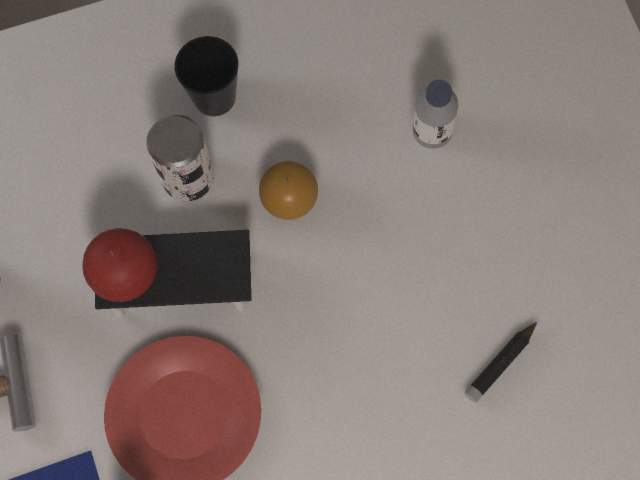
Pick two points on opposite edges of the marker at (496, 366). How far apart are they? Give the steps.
True size: about 12.4 cm
Edge pixels: (468, 398), (536, 322)
Size in pixels = sqrt((536 - 468)^2 + (398 - 322)^2) = 102 px
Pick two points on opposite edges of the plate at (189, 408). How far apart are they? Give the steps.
True size: about 18.0 cm
Edge pixels: (105, 408), (260, 408)
Size in pixels = 260 - 105 = 155 px
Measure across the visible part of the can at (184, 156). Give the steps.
True size: about 6.2 cm
Edge pixels: (155, 166), (206, 149)
Size in pixels = sqrt((206 - 155)^2 + (166 - 149)^2) = 54 px
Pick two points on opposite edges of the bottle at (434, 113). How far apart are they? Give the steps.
True size: about 4.8 cm
Edge pixels: (415, 111), (455, 116)
Size in pixels = sqrt((455 - 415)^2 + (116 - 111)^2) = 40 px
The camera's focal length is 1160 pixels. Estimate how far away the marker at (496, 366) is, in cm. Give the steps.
Distance = focal length * true size / size in pixels = 1160 * 12.4 / 102 = 141.0 cm
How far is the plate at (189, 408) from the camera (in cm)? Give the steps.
Distance = focal length * true size / size in pixels = 1160 * 18.0 / 155 = 134.7 cm
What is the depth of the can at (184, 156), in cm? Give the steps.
Distance = focal length * true size / size in pixels = 1160 * 6.2 / 54 = 133.2 cm
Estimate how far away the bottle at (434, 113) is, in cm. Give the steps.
Distance = focal length * true size / size in pixels = 1160 * 4.8 / 40 = 139.2 cm
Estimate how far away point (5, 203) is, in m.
1.45
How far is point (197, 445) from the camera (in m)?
1.35
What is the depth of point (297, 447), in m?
1.35
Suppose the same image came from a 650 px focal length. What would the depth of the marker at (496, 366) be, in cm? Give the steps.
Distance = focal length * true size / size in pixels = 650 * 12.4 / 102 = 79.0 cm
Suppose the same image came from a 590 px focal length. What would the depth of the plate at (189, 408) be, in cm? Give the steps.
Distance = focal length * true size / size in pixels = 590 * 18.0 / 155 = 68.5 cm
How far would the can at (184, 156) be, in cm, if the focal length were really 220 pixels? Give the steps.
Distance = focal length * true size / size in pixels = 220 * 6.2 / 54 = 25.3 cm
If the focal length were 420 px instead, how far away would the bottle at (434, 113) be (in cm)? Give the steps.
Distance = focal length * true size / size in pixels = 420 * 4.8 / 40 = 50.4 cm
